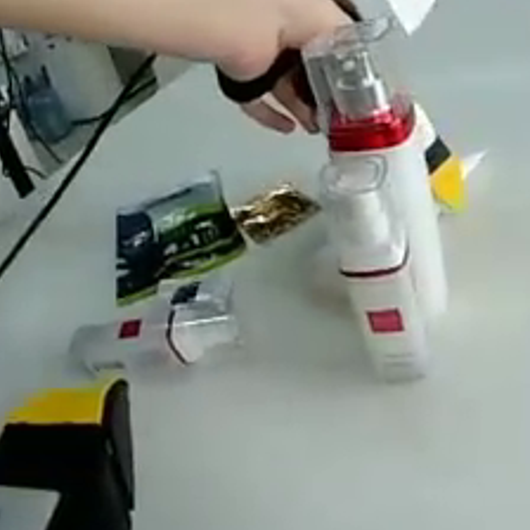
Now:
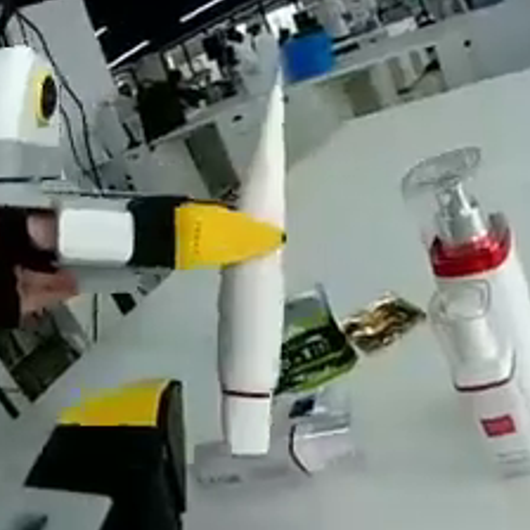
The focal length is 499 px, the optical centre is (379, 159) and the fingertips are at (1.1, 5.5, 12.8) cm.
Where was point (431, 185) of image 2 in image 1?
[338, 50]
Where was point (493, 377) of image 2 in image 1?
[383, 263]
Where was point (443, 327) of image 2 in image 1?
[332, 204]
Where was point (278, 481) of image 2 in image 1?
[158, 370]
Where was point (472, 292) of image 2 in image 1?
[365, 164]
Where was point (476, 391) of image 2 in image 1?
[363, 278]
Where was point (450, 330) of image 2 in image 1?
[340, 206]
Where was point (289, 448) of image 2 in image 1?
[167, 335]
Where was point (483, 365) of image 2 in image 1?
[373, 249]
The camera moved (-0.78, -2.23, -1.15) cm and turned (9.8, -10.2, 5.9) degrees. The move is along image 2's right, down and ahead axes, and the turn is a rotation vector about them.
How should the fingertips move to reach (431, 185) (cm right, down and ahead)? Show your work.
Match in image 1: (338, 50)
Lens distortion: small
With the camera's turn undone = (338, 50) rotated by (-9.8, 10.2, -5.9) degrees = (421, 137)
Disparity in y = 137 - 185 = -48 px
Pixels from centre = 137 - 159 = -22 px
Depth = (focal length × move down - pixels from centre × move ahead) / disparity = (499 × (-2.23) - (-22) × (-1.15)) / (-48) = (-1112.77 - 25.3) / (-48) = -1138.07 / (-48) = 23.7 cm
Right of the camera = (x - centre x) × depth / focal length = (431 - 379) × 23.7 / 499 = 2.5 cm
Down from the camera = (y - centre y) × depth / focal length = (185 - 159) × 23.7 / 499 = 1.2 cm
From the fingertips = (right, down, depth) - fingertips = (2.5, 1.2, 23.7) - (1.1, 5.5, 12.8) = (1.4, -4.3, 10.9) cm
If I closed now, would that point be between the fingertips? no
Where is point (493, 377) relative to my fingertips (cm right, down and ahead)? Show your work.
Match in image 1: (383, 263)
Lens distortion: too large to triangulate
Depth ≈ 20.0 cm
Right of the camera ≈ 5.0 cm
Down from the camera ≈ 9.6 cm
From the fingertips = (right, down, depth) - fingertips = (5.0, 9.6, 20.0) - (1.1, 5.5, 12.8) = (3.9, 4.1, 7.2) cm
If I closed now, would that point be between the fingertips? no
